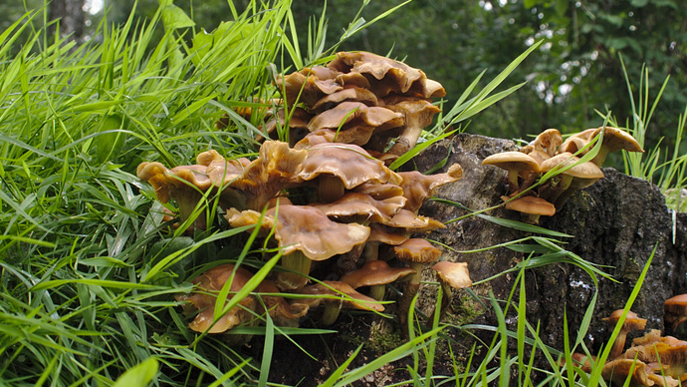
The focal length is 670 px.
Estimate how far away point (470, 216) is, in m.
0.508
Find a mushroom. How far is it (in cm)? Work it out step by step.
Location: (302, 237)
Edge pixels: (229, 223), (361, 243)
Span in the image = √((361 − 229)² + (243 − 223)²) = 134 px
True span ≈ 7.3 cm
Distance from the camera = focal length × true span ÷ span in the image = 670 × 7.3 ÷ 134 = 36.5 cm
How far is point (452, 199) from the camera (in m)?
0.520
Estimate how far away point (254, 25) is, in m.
0.547
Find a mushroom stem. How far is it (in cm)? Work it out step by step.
Location: (409, 294)
Edge pixels: (402, 329), (418, 263)
Span in the image = √((418 − 402)² + (329 − 263)²) = 68 px
True span ≈ 4.3 cm
Distance from the camera = focal length × true span ÷ span in the image = 670 × 4.3 ÷ 68 = 42.4 cm
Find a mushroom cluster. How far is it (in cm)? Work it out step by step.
Location: (320, 199)
Edge pixels: (191, 325), (442, 89)
Span in the image = √((442 − 191)² + (325 − 89)²) = 345 px
True span ≈ 20.5 cm
Distance from the camera = focal length × true span ÷ span in the image = 670 × 20.5 ÷ 345 = 39.8 cm
